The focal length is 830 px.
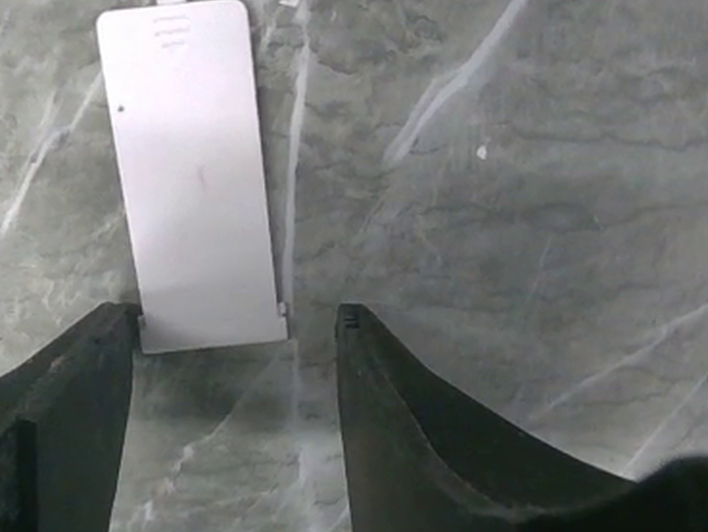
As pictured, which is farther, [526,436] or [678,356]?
[678,356]

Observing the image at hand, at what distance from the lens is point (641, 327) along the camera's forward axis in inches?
6.48

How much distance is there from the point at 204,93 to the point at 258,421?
0.065 meters

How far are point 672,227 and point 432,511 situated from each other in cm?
10.6

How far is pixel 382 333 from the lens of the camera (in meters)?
0.125

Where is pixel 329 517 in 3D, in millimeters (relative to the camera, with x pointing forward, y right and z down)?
(175, -6, 51)

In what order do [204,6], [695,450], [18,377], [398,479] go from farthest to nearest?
[695,450] → [204,6] → [18,377] → [398,479]

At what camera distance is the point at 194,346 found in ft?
0.506

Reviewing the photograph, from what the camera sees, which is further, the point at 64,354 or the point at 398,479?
the point at 64,354

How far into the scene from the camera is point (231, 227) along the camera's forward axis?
5.71 inches

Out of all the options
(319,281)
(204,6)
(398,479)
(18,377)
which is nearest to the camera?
(398,479)

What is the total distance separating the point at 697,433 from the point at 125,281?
11.7 cm

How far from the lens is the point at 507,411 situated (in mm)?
169

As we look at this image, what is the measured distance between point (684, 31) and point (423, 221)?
5.3 cm

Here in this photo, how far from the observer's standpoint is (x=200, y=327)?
15.3cm

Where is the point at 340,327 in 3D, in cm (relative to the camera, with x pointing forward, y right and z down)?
(13.9, -0.3, 1.0)

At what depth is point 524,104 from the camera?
14.3 cm

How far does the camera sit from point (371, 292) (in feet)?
0.506

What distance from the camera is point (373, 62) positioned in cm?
13.6

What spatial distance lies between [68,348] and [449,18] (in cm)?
7.9

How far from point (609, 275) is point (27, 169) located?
10.6cm

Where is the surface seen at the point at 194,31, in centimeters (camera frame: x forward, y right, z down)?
(13.0, -2.6, -3.8)

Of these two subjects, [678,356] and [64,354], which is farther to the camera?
[678,356]
